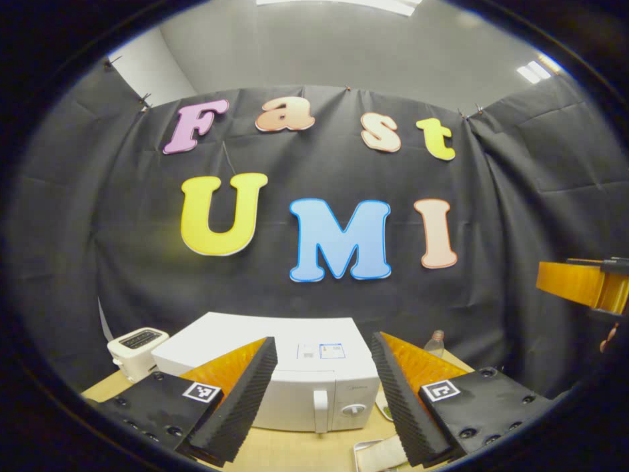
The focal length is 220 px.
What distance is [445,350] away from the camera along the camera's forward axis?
608 millimetres

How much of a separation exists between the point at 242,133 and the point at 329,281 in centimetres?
75.8

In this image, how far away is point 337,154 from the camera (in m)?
0.775

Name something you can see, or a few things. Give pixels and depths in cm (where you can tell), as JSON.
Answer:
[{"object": "microwave oven", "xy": [303, 376], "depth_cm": 27.6}, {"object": "white toaster", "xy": [137, 348]}]

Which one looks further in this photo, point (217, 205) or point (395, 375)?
point (217, 205)

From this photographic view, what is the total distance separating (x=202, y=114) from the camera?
2.568 feet

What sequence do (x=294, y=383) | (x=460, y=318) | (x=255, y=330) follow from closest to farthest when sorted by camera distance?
(x=294, y=383) → (x=255, y=330) → (x=460, y=318)

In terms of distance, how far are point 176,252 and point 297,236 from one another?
0.465m

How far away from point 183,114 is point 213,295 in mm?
989

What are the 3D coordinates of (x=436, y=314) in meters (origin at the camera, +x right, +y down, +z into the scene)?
(0.484, 0.355, 0.696)

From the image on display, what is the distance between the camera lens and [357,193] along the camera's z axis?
2.525 ft

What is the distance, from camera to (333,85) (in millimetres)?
826

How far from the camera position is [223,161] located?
747 mm

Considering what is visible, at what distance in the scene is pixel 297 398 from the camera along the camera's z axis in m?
0.267

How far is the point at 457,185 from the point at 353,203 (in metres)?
0.532

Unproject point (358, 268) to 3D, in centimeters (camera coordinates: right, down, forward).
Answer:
(15.4, 12.8, 73.1)

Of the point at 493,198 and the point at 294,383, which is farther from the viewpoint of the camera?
the point at 493,198

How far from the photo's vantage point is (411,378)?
7.9 centimetres
